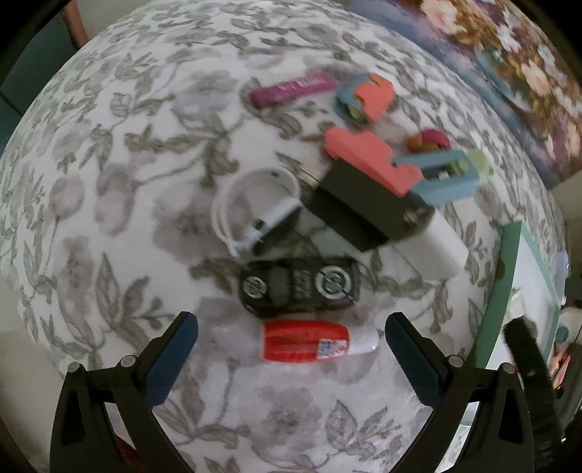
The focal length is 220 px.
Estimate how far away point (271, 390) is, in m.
0.130
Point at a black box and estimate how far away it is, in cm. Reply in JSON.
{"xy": [360, 207], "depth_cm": 11.3}
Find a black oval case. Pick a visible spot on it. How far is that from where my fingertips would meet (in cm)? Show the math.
Where the fingertips would meet: at (289, 308), depth ≈ 13.1 cm
Black oval case: at (300, 286), depth ≈ 11.6 cm
Forward = object depth − fingertip depth = 11.6 − 13.1 = -1.5 cm
Right of the fingertips ≈ 0.6 cm
Down from the fingertips ≈ -1.6 cm
Straight-line distance = √(forward² + right² + down²) = √((-1.5)² + 0.6² + (-1.6)²) = 2.3 cm
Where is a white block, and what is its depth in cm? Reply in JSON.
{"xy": [442, 244], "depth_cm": 11.6}
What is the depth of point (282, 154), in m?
0.152
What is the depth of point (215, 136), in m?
0.148
